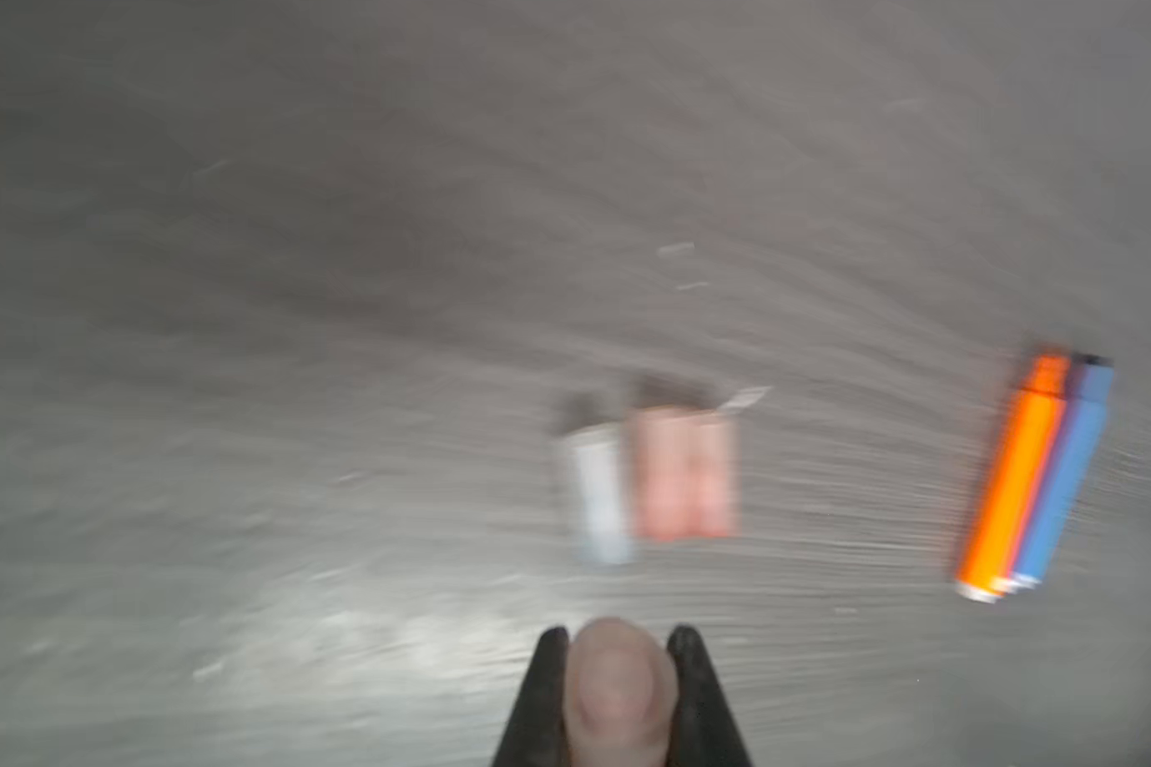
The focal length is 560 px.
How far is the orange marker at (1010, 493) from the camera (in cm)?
25.8
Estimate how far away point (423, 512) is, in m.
0.148
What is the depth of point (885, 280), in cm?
22.1
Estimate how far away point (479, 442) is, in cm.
15.2
